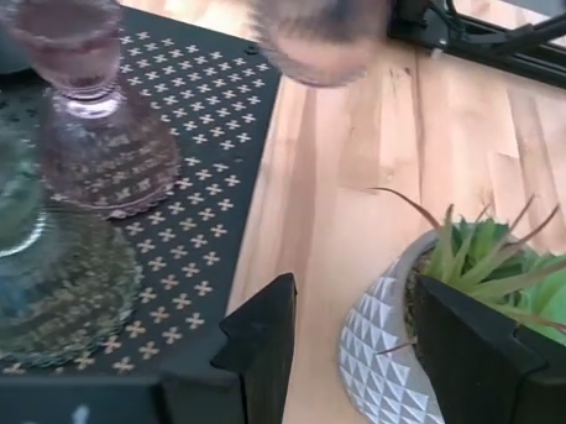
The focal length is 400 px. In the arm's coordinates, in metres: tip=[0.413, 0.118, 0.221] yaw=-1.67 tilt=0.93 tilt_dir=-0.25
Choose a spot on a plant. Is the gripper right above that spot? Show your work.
Plant: at (528, 283)
Spot straight below the gripper: (274, 413)
Gap right in the picture ≈ 0.113 m
Gap up in the picture ≈ 0.043 m
Picture right, in the arm's axes = (cos(yaw), sin(yaw)) = (cos(-1.67), sin(-1.67)) = (-0.099, -0.995)
Picture up, in the arm's axes = (-sin(yaw), cos(yaw)) = (0.995, -0.099)
Move = gap right * picture right + gap up * picture up = 0.113 * (-0.099, -0.995) + 0.043 * (0.995, -0.099) = (0.032, -0.117) m
Target = tip + move = (0.413, 0.118) + (0.032, -0.117) = (0.445, 0.001) m
Length of the move = sqrt(0.032^2 + (-0.117)^2) = 0.121 m
Lined up (within 0.02 m)? 0.121 >= 0.02, so no
